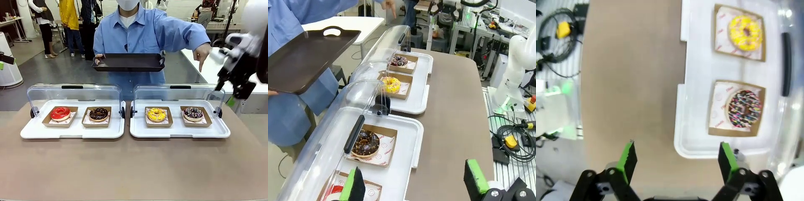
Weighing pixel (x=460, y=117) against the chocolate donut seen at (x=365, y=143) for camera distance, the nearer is the chocolate donut seen at (x=365, y=143).
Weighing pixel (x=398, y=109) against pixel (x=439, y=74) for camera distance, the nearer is pixel (x=398, y=109).
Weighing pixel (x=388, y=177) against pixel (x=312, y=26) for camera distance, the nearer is pixel (x=388, y=177).
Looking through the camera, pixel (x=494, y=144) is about 88.5 centimetres away.
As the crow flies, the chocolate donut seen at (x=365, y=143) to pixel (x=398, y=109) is 21.0 centimetres.
